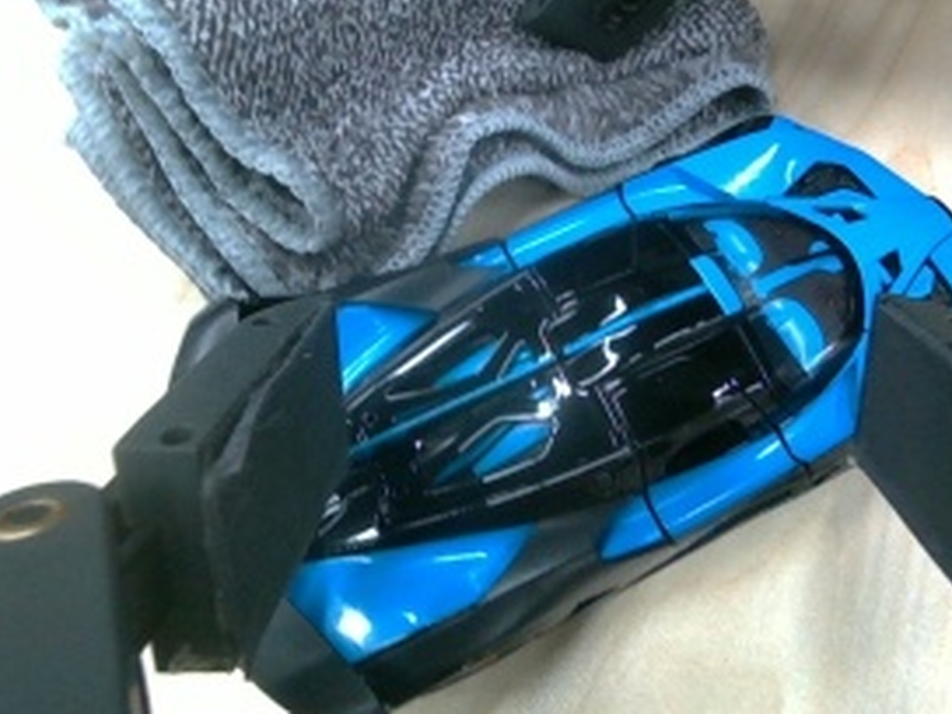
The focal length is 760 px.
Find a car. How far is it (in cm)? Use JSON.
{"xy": [603, 369], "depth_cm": 12.1}
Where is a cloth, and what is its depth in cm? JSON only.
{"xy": [313, 89], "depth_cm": 14.3}
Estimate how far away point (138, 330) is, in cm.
15.9
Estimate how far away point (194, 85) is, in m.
0.13
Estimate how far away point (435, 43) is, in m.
0.15
